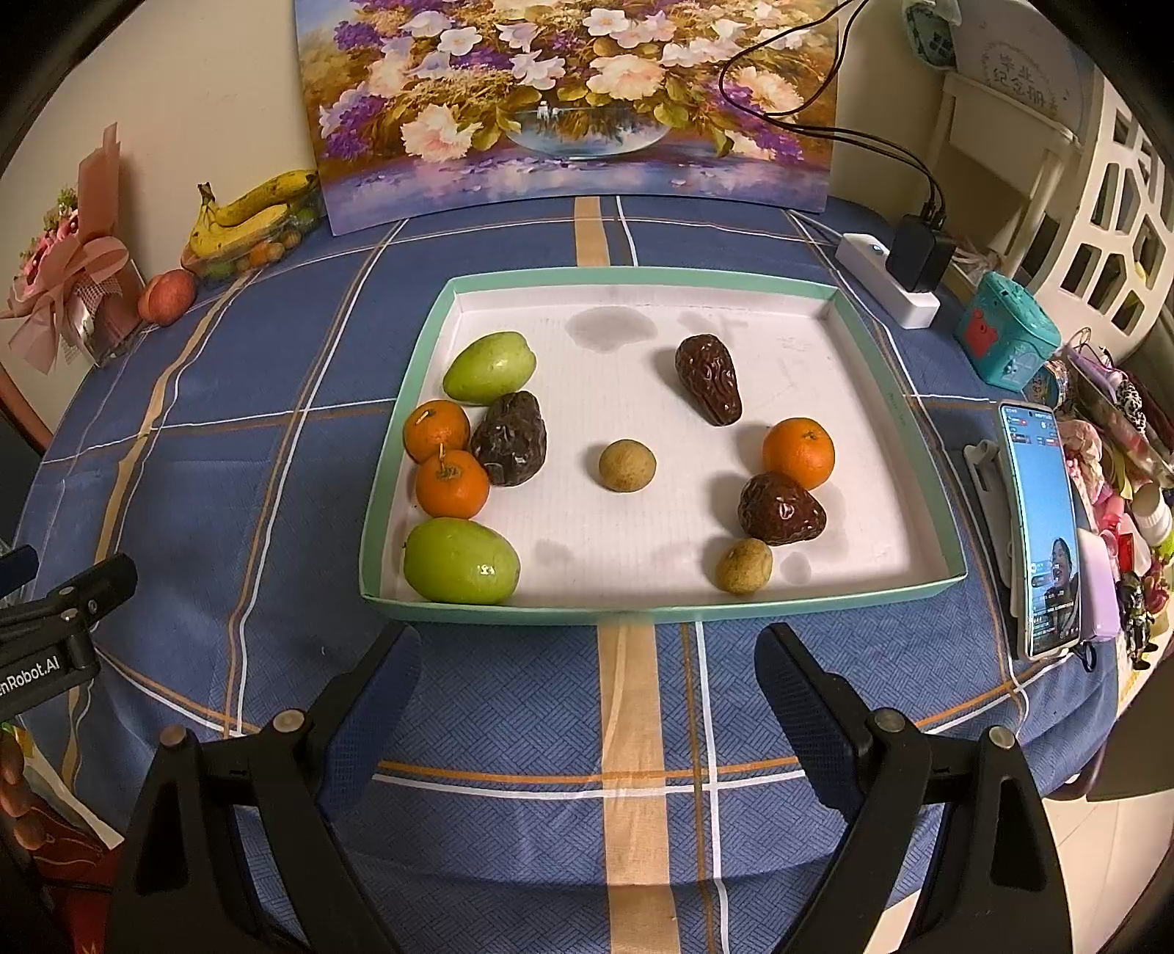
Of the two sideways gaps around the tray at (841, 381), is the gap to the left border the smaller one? no
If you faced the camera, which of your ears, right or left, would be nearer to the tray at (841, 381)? left
